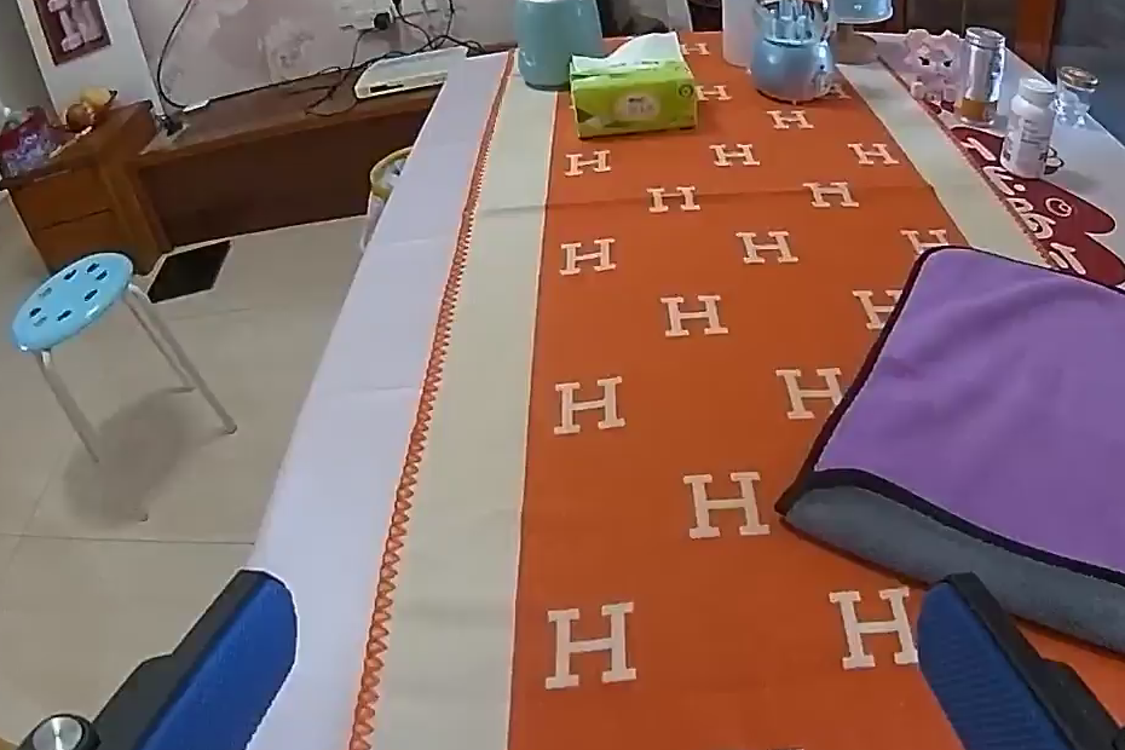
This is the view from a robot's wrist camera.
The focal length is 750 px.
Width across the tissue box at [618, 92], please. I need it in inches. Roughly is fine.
About 5 in.
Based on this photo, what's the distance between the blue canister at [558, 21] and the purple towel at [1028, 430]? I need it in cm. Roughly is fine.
Best guess: 72 cm.
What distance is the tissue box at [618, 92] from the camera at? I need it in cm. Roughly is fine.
It's roughly 76 cm from the lens.
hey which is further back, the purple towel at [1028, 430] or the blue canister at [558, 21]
The blue canister is more distant.
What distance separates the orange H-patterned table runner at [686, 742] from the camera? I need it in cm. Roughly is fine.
About 32 cm.
